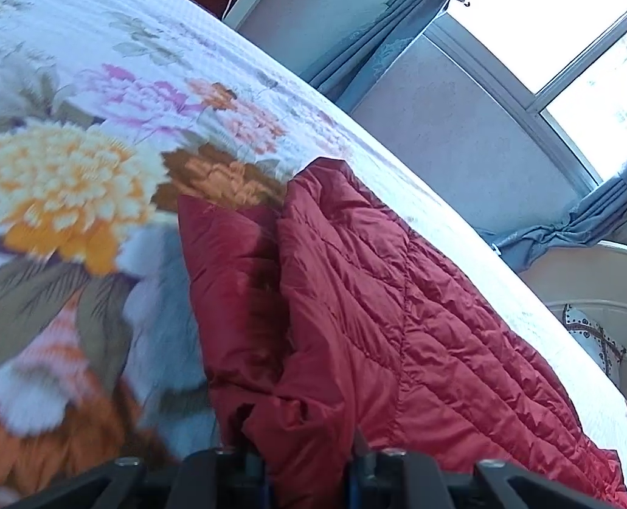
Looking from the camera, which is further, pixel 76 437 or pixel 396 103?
pixel 396 103

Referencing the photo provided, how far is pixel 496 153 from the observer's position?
138.2 cm

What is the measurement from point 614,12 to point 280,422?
5.319ft

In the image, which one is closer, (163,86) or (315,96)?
(163,86)

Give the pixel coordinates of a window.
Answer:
[597, 34]

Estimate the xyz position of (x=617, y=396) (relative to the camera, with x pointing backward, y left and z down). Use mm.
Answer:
(-653, -550, 233)

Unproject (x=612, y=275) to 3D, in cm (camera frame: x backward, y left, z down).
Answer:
(-138.0, -107.5, 3.5)

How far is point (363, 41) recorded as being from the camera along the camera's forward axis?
45.70 inches

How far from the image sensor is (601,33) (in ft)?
3.69

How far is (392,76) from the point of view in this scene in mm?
1333

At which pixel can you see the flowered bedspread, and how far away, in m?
(19, 186), 0.172 m

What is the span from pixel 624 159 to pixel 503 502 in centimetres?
160.6

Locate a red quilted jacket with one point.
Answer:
[384, 326]

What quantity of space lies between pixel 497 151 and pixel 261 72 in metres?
1.12

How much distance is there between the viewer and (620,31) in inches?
43.13

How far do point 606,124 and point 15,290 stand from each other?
1.65 m

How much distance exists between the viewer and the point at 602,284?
4.604 ft

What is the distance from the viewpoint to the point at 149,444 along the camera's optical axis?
14.0 centimetres

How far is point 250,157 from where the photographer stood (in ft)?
1.08

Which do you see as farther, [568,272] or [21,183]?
[568,272]
